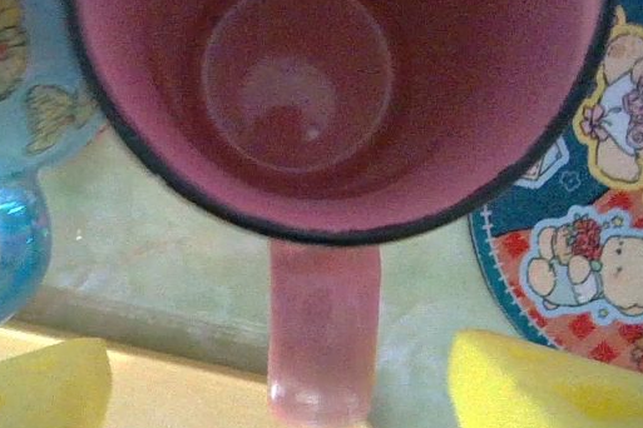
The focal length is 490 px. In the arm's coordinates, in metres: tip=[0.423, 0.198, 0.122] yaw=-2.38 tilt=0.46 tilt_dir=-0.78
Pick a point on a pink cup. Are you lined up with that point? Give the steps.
Pink cup: pixel (298, 65)
Spot straight below the gripper: (279, 356)
Offset right in the image ≈ 0.009 m
Offset up in the image ≈ 0.079 m
Image right, in the arm's axes = (cos(yaw), sin(yaw)) = (cos(-2.38), sin(-2.38)) = (-0.724, -0.690)
Image up, in the arm's axes = (-sin(yaw), cos(yaw)) = (0.690, -0.724)
Move = offset right × image right + offset up × image up = 0.009 × (-0.724, -0.690) + 0.079 × (0.690, -0.724) = (0.048, -0.063) m
Goal = tip + move = (0.423, 0.198) + (0.048, -0.063) = (0.471, 0.135) m
Length of the move = √(0.048² + (-0.063)²) = 0.079 m
Lined up (within 0.02 m)? 0.079 ≥ 0.02, so no
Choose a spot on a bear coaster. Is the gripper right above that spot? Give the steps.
Bear coaster: pixel (593, 253)
Spot straight below the gripper: (279, 356)
Offset right in the image ≈ 0.127 m
Offset up in the image ≈ 0.001 m
Image right, in the arm's axes = (cos(yaw), sin(yaw)) = (cos(-2.38), sin(-2.38)) = (-0.724, -0.690)
Image up, in the arm's axes = (-sin(yaw), cos(yaw)) = (0.690, -0.724)
Move = offset right × image right + offset up × image up = 0.127 × (-0.724, -0.690) + 0.001 × (0.690, -0.724) = (-0.091, -0.088) m
Goal = tip + move = (0.423, 0.198) + (-0.091, -0.088) = (0.332, 0.110) m
Length of the move = √((-0.091)² + (-0.088)²) = 0.127 m
Lined up (within 0.02 m)? 0.127 ≥ 0.02, so no
